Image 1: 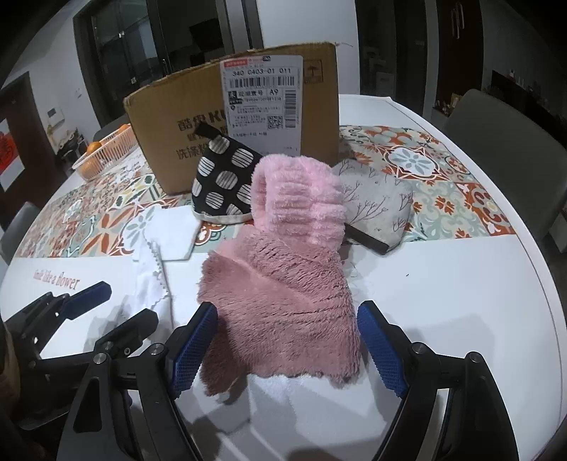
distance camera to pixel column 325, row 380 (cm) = 11.3
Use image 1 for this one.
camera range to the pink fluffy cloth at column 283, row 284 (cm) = 12.0
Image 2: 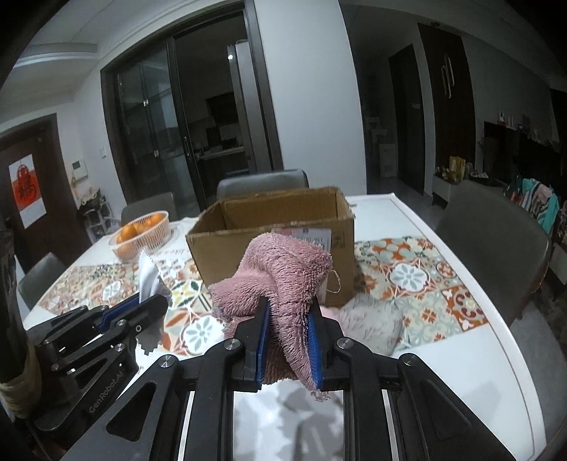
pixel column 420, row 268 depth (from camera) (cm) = 36.3
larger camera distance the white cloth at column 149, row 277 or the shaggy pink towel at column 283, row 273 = white cloth
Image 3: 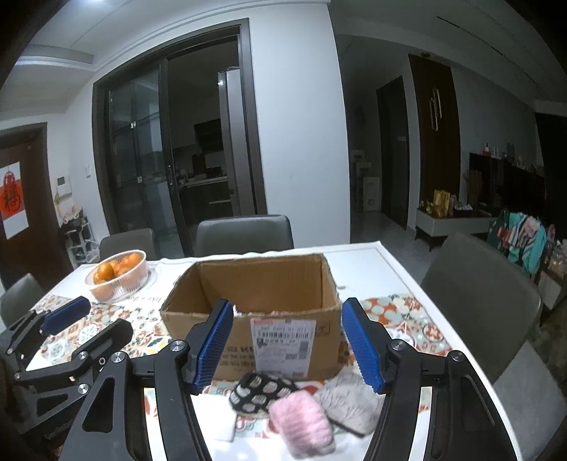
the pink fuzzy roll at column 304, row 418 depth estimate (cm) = 17.8
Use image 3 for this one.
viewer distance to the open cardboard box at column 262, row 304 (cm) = 39.3
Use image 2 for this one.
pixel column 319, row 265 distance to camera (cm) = 11.1
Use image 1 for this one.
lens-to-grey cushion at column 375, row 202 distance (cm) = 18.3
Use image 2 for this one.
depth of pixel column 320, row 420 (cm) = 18.2
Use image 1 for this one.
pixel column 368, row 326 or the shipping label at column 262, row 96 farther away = shipping label at column 262, row 96
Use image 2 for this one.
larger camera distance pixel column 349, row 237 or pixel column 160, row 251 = pixel column 160, row 251
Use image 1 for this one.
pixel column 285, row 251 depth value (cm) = 12.1
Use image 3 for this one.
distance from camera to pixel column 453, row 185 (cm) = 204.3
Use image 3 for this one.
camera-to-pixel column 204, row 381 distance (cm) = 6.8
